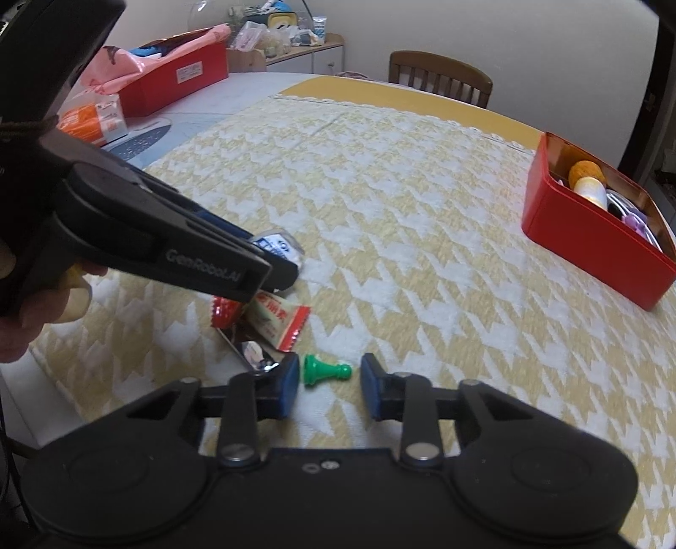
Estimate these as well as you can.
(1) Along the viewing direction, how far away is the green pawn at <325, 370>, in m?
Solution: 0.163
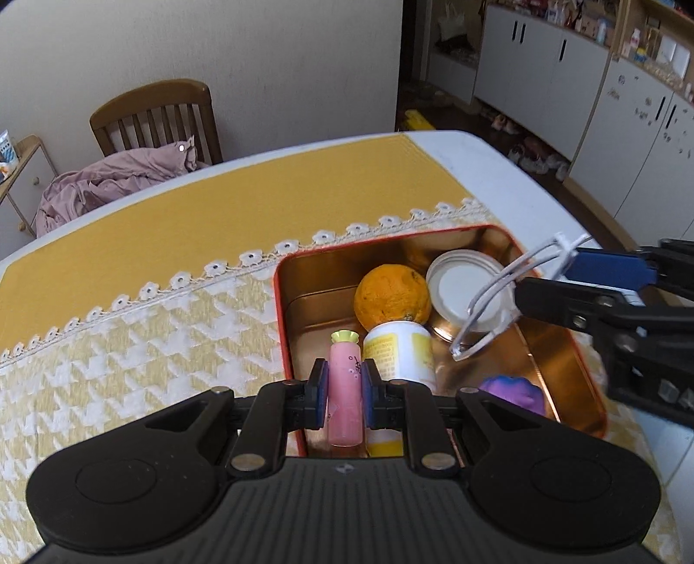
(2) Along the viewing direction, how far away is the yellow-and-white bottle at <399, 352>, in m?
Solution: 0.188
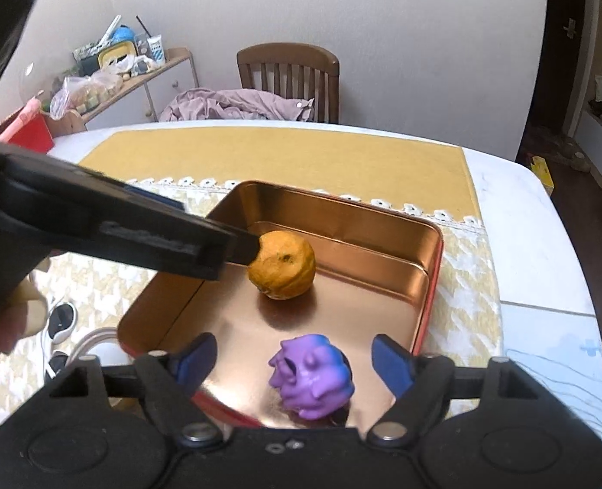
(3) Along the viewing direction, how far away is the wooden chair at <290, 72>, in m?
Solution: 1.033
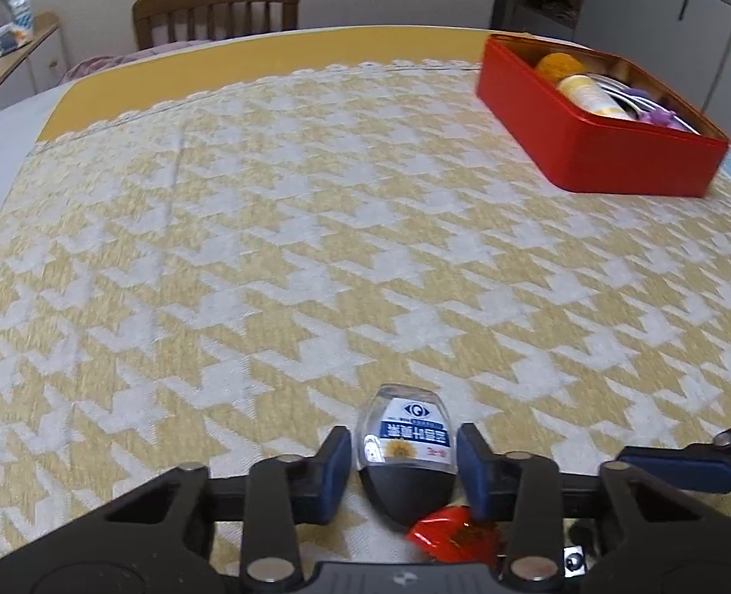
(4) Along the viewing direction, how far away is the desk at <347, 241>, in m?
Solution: 0.251
